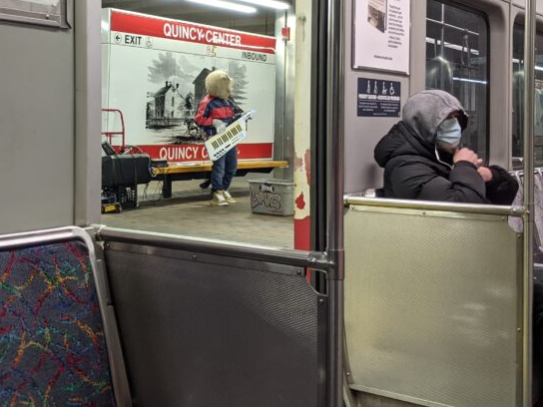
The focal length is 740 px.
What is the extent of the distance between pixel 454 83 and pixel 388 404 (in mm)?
3130

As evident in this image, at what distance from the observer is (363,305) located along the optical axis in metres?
3.44

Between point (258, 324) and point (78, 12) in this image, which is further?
point (78, 12)

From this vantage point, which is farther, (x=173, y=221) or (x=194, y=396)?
(x=173, y=221)

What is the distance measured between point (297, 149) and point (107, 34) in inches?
225

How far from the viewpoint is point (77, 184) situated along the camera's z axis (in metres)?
2.22

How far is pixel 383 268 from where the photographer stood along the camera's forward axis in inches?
133

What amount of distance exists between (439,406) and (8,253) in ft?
6.78

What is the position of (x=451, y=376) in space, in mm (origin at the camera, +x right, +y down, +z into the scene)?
(723, 699, 3207)

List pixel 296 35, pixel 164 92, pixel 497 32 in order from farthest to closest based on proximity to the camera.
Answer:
pixel 164 92, pixel 497 32, pixel 296 35

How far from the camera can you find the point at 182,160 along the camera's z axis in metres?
10.4

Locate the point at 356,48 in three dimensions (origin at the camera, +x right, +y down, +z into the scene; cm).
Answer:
(45, -82, 395)

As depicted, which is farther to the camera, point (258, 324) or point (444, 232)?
point (444, 232)

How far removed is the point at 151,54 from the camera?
9.66 metres

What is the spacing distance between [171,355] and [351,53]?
2354 mm

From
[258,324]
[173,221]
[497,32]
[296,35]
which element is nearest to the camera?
[258,324]

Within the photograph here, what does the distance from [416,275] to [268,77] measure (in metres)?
8.79

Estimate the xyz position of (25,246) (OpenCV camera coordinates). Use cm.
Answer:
(-63, 11, 186)

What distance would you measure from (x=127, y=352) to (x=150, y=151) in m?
7.88

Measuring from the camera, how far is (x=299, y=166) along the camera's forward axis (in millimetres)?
4058

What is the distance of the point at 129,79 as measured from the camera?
30.9 ft

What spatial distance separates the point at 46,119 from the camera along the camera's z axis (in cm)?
212

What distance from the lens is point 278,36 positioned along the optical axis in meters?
12.3
